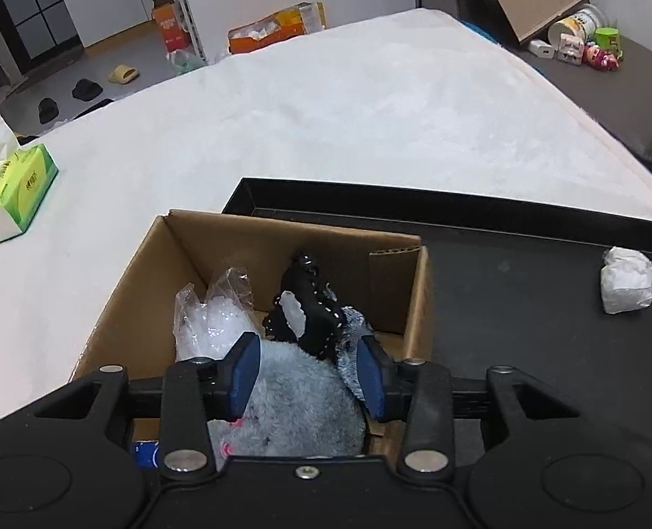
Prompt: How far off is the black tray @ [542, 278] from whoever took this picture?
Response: 27.9 centimeters.

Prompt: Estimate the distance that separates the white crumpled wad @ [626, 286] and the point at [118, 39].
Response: 284.9 centimeters.

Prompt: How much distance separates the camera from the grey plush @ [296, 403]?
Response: 17.9 centimeters.

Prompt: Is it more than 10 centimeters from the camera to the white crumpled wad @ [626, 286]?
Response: Yes.

